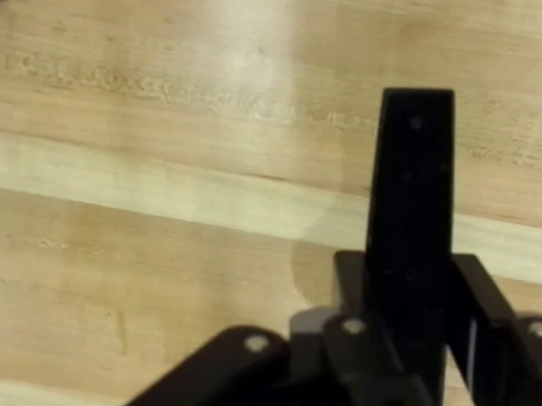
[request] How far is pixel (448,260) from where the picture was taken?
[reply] 0.161 m
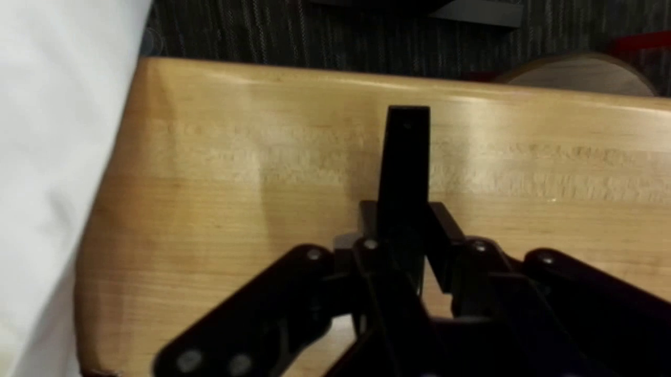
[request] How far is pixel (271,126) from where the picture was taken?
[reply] 0.178 m
